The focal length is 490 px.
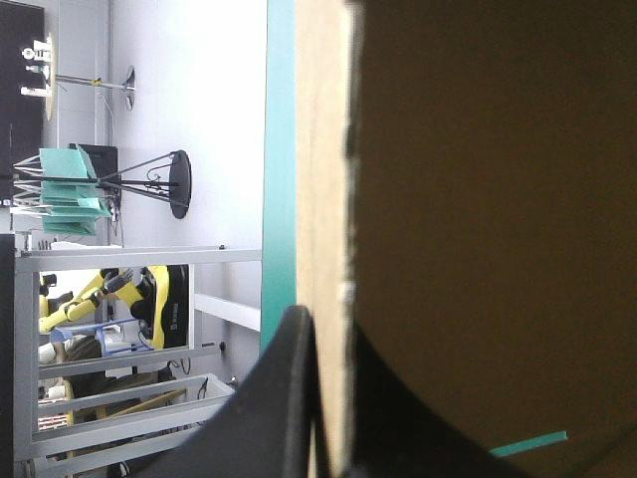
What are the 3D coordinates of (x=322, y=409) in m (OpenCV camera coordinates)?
(0.001, 0.035, 0.088)

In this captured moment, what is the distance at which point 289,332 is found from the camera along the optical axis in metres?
0.101

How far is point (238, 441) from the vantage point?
0.217ft

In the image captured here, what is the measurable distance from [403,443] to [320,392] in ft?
0.101

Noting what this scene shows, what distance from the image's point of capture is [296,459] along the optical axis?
0.202 feet

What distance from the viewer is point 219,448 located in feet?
0.212

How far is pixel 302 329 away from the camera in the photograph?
10.3cm

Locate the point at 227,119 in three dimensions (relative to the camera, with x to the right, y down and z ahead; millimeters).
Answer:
(-437, -480, 2471)

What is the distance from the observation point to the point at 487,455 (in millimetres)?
61

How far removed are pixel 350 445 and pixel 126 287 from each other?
2.926 meters

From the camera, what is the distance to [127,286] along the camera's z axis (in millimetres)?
2770

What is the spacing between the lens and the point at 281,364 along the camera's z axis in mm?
89

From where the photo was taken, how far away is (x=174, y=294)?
8.648 feet

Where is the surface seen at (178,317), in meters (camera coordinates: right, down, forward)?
(-0.728, 0.551, 2.648)

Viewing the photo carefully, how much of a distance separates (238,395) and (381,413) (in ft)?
0.077

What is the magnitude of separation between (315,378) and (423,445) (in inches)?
1.42

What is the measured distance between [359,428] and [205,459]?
0.021 metres

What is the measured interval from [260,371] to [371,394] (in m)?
0.020

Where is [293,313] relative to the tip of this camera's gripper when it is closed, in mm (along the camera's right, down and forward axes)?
(-6, -9, -8)
